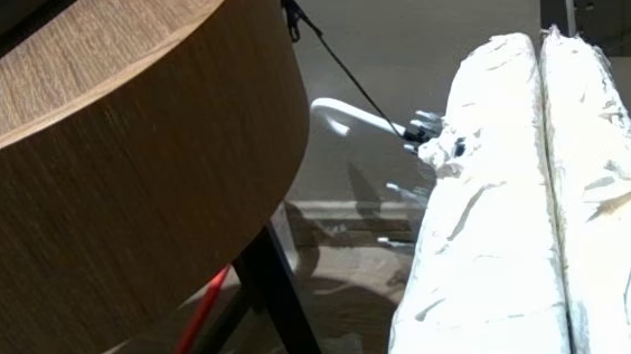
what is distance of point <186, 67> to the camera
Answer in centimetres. 41.8 cm.
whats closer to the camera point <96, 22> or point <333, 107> Point <96, 22>.
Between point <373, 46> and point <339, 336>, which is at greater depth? Point <339, 336>.
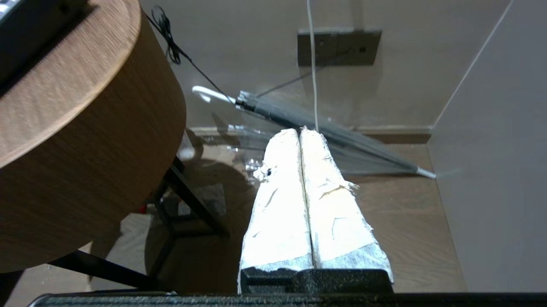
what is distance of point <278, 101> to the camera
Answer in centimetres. 76.0 cm.
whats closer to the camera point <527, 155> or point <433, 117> Point <527, 155>.
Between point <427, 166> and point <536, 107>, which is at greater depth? Point <427, 166>.
